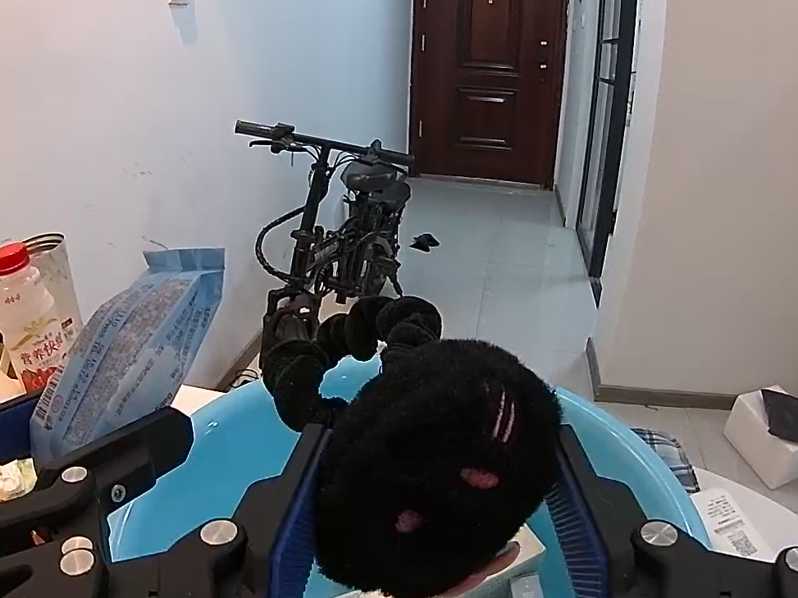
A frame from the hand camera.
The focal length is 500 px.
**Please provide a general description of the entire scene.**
A gripper holds a fluffy black object with pink markings above a light blue basin in an indoor space. A bottle and a blue packet are visible to the left, and a two-wheeled vehicle with handlebars stands against a pale wall behind the basin. A dark reddish-brown door closes off the tiled hallway in the background.

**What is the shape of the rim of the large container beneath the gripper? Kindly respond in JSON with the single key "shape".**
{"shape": "round"}

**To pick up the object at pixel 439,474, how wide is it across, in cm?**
5.1 cm

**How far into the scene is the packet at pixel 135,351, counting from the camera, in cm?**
12.6 cm

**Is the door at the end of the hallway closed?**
Yes, it is closed.

